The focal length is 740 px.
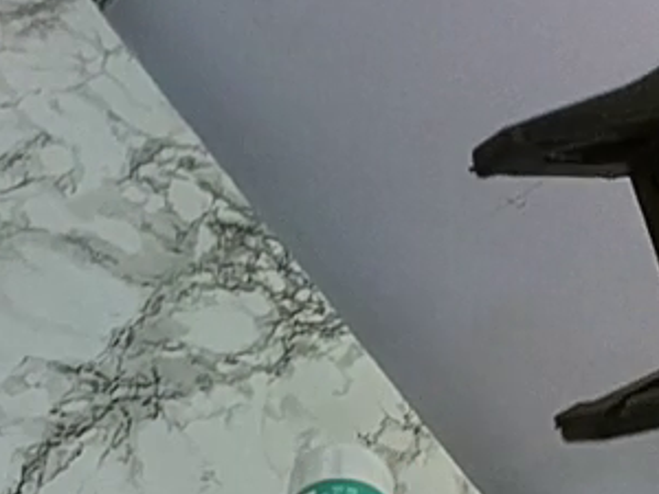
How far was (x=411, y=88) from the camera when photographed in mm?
654

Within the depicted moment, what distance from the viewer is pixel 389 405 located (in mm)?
625

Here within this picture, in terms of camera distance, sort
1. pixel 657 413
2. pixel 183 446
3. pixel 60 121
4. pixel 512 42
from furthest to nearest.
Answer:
pixel 512 42 > pixel 60 121 > pixel 183 446 > pixel 657 413

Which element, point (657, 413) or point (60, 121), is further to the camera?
point (60, 121)

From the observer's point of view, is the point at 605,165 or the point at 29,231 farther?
the point at 29,231

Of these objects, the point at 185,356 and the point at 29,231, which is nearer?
the point at 29,231

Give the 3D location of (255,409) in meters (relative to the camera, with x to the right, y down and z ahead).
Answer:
(-0.050, 0.111, 0.499)

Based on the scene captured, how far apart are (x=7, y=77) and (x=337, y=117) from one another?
303mm

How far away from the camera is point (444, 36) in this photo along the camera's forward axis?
2.075 ft

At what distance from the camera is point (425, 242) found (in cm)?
68.1

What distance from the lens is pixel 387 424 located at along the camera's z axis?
1.983 ft

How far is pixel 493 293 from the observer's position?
26.19 inches

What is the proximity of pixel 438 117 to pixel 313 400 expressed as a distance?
10.80 inches

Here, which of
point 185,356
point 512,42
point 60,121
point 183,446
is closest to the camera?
point 183,446

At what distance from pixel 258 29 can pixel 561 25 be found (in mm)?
288

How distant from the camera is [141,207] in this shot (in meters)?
0.55

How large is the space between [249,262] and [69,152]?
17.2 cm

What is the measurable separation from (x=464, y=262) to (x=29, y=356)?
407 millimetres

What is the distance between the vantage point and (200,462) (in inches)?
17.03

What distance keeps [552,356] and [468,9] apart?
1.049ft

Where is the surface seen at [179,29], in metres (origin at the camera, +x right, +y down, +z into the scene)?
(-0.155, -0.225, 0.734)

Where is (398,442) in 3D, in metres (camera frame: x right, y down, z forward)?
(0.057, 0.161, 0.597)

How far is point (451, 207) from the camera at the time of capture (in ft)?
2.18
